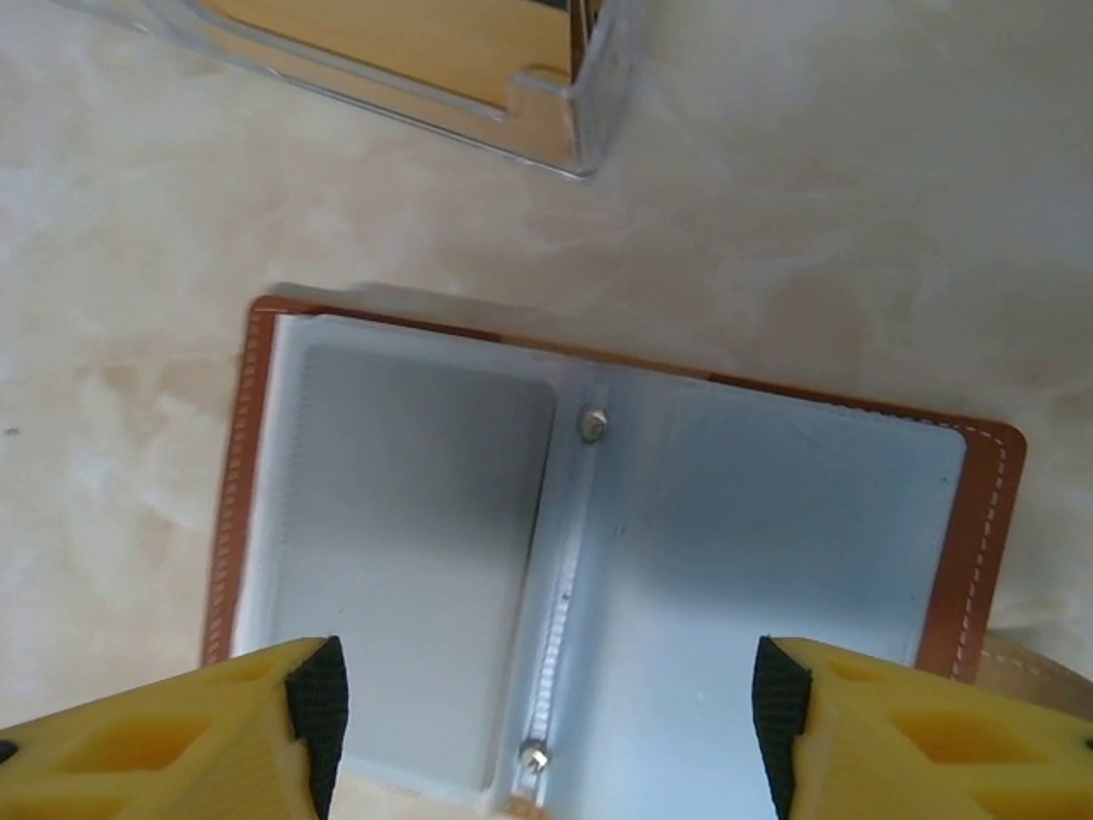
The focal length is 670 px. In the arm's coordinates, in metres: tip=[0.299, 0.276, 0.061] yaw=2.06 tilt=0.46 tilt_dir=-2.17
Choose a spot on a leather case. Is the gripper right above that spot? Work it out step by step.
Leather case: pixel (410, 547)
Spot straight below the gripper: (595, 587)
Error right in the picture ≈ -0.038 m
Error up in the picture ≈ 0.007 m
Picture right, in the arm's axes = (cos(yaw), sin(yaw)) = (cos(2.06), sin(2.06)) = (-0.470, 0.883)
Picture up, in the arm's axes = (-sin(yaw), cos(yaw)) = (-0.883, -0.470)
Move = error right · picture right + error up · picture up = -0.038 · (-0.470, 0.883) + 0.007 · (-0.883, -0.470) = (0.012, -0.037) m
Goal = tip + move = (0.299, 0.276) + (0.012, -0.037) = (0.311, 0.239) m
Distance to move = √(0.012² + (-0.037)²) = 0.039 m
Lined up (within 0.02 m)? 0.039 ≥ 0.02, so no
